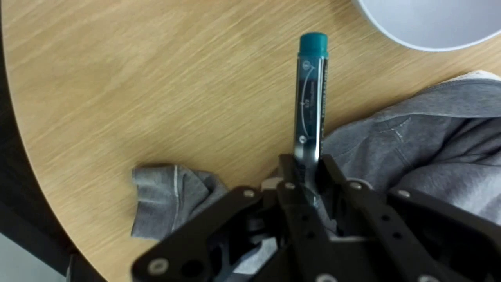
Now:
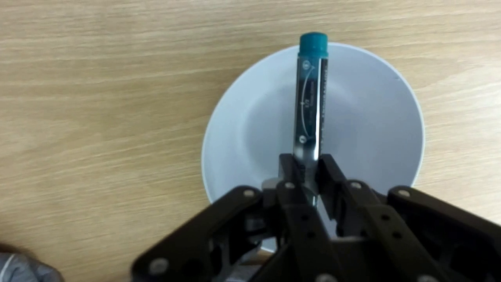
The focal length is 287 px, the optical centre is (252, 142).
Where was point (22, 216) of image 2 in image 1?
[171, 127]
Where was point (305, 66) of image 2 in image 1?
moved
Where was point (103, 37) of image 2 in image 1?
out of view
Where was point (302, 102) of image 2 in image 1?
moved
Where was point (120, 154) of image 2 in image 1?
[237, 25]
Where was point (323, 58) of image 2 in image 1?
moved
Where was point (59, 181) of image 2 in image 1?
[190, 78]
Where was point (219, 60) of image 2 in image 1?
out of view
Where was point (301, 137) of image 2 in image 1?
moved
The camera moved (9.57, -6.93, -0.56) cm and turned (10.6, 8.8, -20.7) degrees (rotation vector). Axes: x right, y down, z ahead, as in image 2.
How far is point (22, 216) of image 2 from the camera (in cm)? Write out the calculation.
Same point in image 1: (171, 127)
Lens distortion: small
With the camera's turn undone = (171, 127) rotated by (-10.6, -8.8, 20.7) degrees = (124, 142)
Shift in x = 124 - 22 = 102 px
Pixels from centre = 124 - 252 = -128 px
Depth = (focal length × move right - pixels from centre × move ahead) / shift = (287 × 9.57 - (-128) × (-0.56)) / 102 = (2746.59 - 71.68) / 102 = 2674.91 / 102 = 26.2 cm
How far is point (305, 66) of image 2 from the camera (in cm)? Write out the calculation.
Same point in image 1: it moved, so can't triangulate
Depth ≈ 14.5 cm
